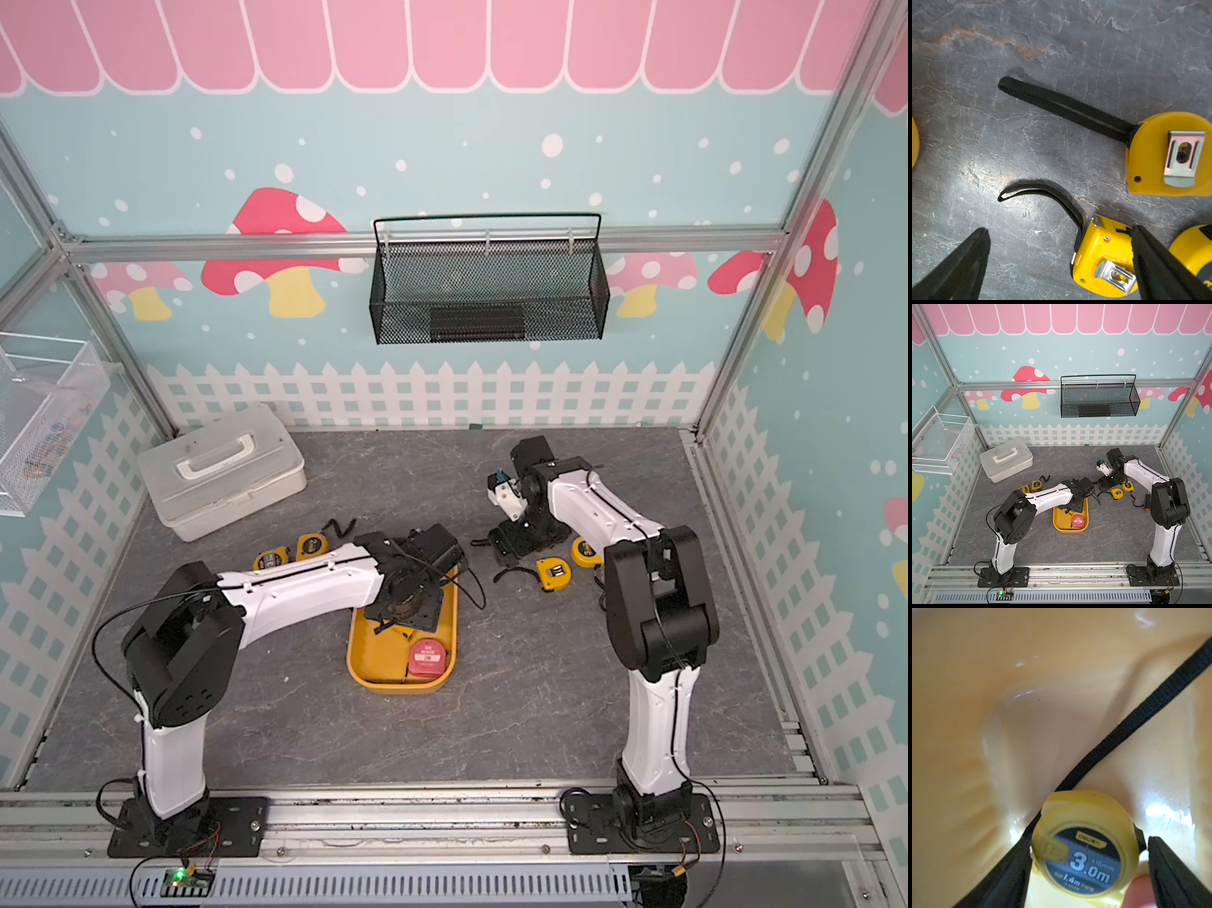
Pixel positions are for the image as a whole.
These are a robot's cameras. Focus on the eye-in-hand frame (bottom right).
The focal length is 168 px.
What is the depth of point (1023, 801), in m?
0.121
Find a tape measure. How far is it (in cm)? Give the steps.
Location: (1086, 849)
Endpoints: (1036, 824), (1137, 863)
Span in the image = sqrt((1137 - 1036)**2 + (863 - 824)**2) = 108 px
Physical span ~ 5.7 cm
Depth = focal length * physical span / span in the image = 168 * 5.7 / 108 = 8.9 cm
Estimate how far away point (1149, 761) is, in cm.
10.6
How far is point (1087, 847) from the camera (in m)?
0.087
